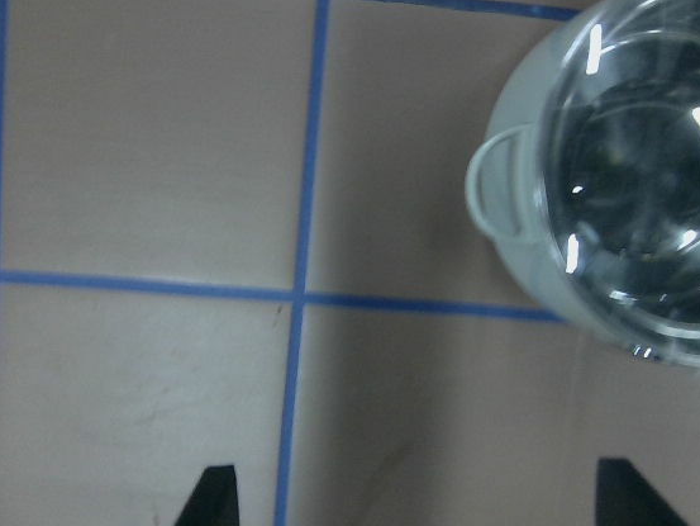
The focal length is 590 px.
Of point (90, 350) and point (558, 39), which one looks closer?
point (558, 39)

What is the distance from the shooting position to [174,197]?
463mm

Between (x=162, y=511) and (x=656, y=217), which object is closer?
(x=656, y=217)

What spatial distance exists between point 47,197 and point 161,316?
0.414ft

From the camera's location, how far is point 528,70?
1.269ft

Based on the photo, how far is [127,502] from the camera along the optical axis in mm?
489

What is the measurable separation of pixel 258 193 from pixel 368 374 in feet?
0.564

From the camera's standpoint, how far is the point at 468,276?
475 millimetres

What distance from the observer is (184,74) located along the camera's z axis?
45.2 centimetres

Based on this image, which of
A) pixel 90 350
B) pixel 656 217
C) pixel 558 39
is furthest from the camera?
pixel 90 350

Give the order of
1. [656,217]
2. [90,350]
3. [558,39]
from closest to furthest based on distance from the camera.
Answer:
1. [558,39]
2. [656,217]
3. [90,350]

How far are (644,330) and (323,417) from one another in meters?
0.257

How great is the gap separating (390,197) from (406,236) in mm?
34

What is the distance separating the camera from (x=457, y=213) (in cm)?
46.9

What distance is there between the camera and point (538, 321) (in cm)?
48.1

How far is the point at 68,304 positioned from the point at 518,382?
0.369 metres

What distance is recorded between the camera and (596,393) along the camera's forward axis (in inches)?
19.23

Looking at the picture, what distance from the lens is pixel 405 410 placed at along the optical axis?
48.6cm

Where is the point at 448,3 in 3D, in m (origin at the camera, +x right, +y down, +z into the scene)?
(0.076, -0.201, 0.450)

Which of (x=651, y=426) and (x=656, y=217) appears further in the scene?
(x=651, y=426)

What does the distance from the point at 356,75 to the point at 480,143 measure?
11.2 cm

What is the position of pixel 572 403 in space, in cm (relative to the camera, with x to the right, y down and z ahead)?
(18.8, 11.9, 48.9)

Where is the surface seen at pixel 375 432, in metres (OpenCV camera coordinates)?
(0.021, 0.141, 0.488)
